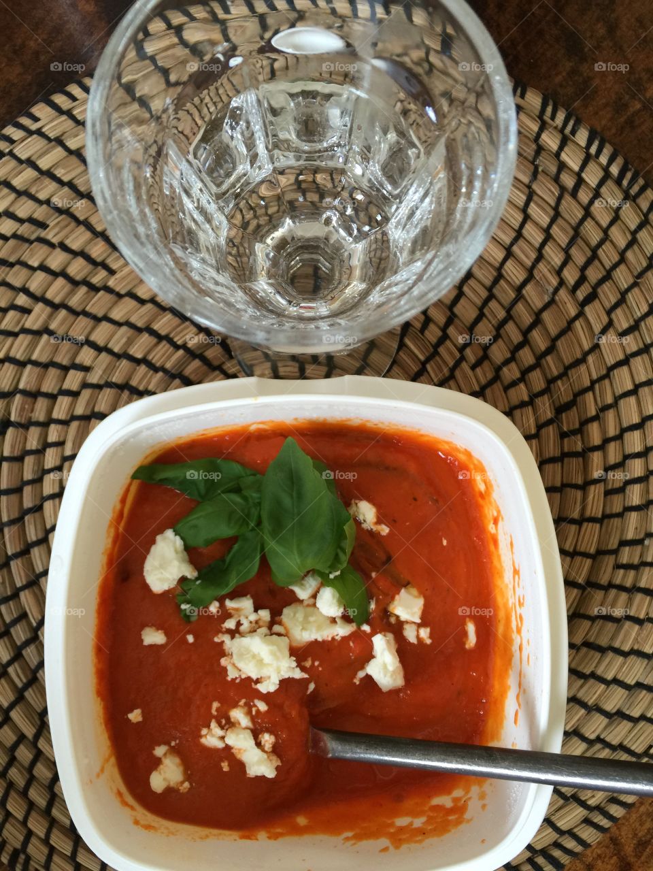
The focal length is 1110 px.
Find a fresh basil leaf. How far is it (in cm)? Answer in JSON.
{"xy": [296, 516], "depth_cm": 29.3}
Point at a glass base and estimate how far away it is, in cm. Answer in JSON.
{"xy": [320, 363], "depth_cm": 33.8}
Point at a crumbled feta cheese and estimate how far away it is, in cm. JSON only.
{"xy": [260, 660], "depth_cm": 30.8}
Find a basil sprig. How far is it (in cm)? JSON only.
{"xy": [264, 525], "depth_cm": 29.6}
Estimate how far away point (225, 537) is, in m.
0.310
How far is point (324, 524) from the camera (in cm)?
29.5
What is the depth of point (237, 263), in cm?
32.2
